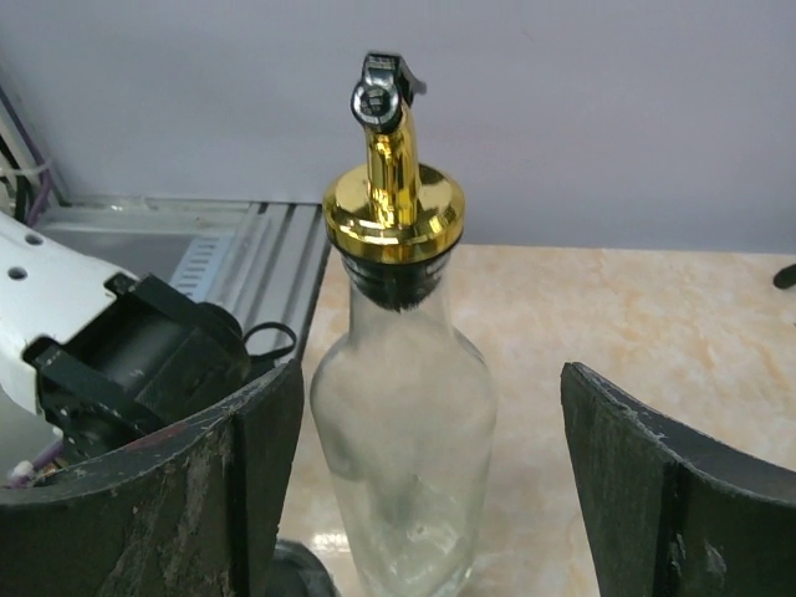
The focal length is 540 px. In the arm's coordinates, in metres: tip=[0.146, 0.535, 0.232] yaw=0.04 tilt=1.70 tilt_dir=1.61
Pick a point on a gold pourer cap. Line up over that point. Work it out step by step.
Gold pourer cap: at (393, 202)
Spot straight below the gripper: (426, 479)
Gap right in the image ≈ -0.011 m
Gap up in the image ≈ 0.010 m
Image right, in the arm's axes = (cos(yaw), sin(yaw)) = (cos(0.04), sin(0.04)) = (0.999, 0.040)
Image up, in the arm's axes = (-sin(yaw), cos(yaw)) = (-0.040, 0.999)
Move = gap right × image right + gap up × image up = -0.011 × (0.999, 0.040) + 0.010 × (-0.040, 0.999) = (-0.011, 0.010) m
Target = tip + move = (0.146, 0.535) + (-0.011, 0.010) = (0.135, 0.545) m
Distance to move = √((-0.011)² + 0.010²) = 0.015 m
Already lined up (within 0.02 m)? 0.015 < 0.02, so yes
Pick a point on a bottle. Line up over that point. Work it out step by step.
Bottle: at (404, 401)
Spot straight below the gripper: (426, 479)
Gap right in the image ≈ -0.009 m
Gap up in the image ≈ 0.008 m
Image right, in the arm's axes = (cos(yaw), sin(yaw)) = (cos(0.04), sin(0.04)) = (0.999, 0.040)
Image up, in the arm's axes = (-sin(yaw), cos(yaw)) = (-0.040, 0.999)
Move = gap right × image right + gap up × image up = -0.009 × (0.999, 0.040) + 0.008 × (-0.040, 0.999) = (-0.009, 0.008) m
Target = tip + move = (0.146, 0.535) + (-0.009, 0.008) = (0.137, 0.543) m
Distance to move = √((-0.009)² + 0.008²) = 0.012 m
Already lined up (within 0.02 m)? 0.012 < 0.02, so yes
